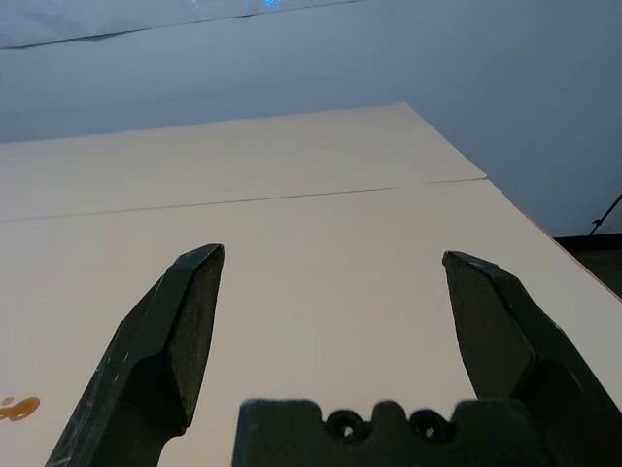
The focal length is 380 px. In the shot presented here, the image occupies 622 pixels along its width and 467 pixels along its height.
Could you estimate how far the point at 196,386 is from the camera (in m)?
0.089

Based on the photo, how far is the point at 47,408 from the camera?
237mm

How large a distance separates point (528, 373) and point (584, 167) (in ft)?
3.919

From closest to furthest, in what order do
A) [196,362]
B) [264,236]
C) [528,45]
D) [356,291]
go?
[196,362] < [356,291] < [264,236] < [528,45]

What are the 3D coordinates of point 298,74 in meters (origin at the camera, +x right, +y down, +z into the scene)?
(-0.015, -0.344, 0.828)

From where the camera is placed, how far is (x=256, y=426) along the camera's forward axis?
0.189ft

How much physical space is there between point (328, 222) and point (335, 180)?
0.102 meters

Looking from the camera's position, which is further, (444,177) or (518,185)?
(518,185)

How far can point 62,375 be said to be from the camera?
262 mm

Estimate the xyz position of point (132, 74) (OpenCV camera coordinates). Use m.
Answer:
(-0.370, -0.339, 0.812)

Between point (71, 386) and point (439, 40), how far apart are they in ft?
2.871

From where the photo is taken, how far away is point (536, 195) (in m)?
1.060

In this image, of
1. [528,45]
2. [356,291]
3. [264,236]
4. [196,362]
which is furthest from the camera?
[528,45]

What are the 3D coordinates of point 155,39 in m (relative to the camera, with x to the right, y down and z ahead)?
(-0.308, -0.396, 0.776)

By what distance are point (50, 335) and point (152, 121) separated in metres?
0.677

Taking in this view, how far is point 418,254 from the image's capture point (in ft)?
1.069

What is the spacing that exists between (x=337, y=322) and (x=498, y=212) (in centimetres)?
21.1

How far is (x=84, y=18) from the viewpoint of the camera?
2.468 feet

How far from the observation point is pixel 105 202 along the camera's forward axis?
1.709ft

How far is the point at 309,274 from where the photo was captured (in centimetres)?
32.5

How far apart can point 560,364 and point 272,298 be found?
9.56 inches

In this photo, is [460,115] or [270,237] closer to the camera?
[270,237]

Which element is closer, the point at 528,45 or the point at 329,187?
the point at 329,187
